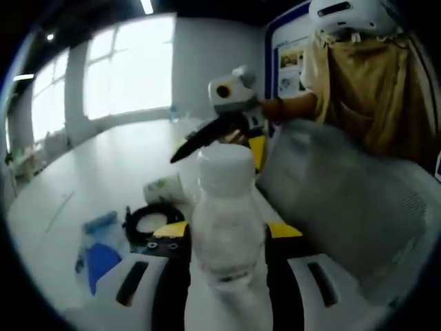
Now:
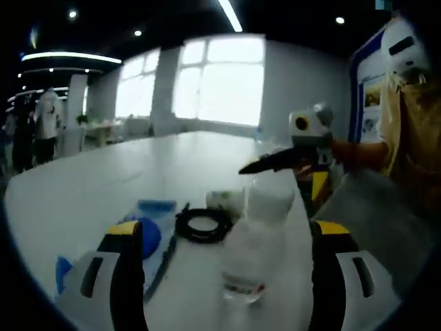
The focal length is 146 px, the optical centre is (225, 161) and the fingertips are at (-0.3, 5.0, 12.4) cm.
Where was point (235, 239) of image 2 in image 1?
[204, 226]
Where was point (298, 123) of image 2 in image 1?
[219, 91]
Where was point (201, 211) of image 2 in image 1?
[144, 210]
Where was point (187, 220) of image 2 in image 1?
[134, 226]
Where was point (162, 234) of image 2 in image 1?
[119, 252]
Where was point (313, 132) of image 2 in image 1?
[238, 97]
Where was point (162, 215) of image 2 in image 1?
[110, 231]
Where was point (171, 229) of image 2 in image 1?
[125, 242]
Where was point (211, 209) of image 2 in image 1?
[153, 205]
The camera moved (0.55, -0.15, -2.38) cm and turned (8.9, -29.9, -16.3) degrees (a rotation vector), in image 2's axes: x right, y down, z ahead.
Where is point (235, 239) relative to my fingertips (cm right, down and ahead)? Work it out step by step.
In image 1: (204, 226)
Lens distortion: too large to triangulate
Depth by eye ≈ 9.6 cm
Right of the camera ≈ 0.7 cm
Down from the camera ≈ 5.7 cm
Offset = (right, down, depth) − fingertips = (0.7, 5.7, 9.6) − (-0.3, 5.0, 12.4) = (1.0, 0.7, -2.8) cm
Would the fingertips close on that exact spot? maybe
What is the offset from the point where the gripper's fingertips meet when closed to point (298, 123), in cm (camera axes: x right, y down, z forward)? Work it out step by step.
In image 1: (219, 91)
Lens distortion: too large to triangulate
Depth by eye ≈ 23.7 cm
Right of the camera ≈ 13.2 cm
Down from the camera ≈ -7.0 cm
Offset = (right, down, depth) − fingertips = (13.2, -7.0, 23.7) − (-0.3, 5.0, 12.4) = (13.5, -12.0, 11.3) cm
Would the fingertips close on that exact spot? no
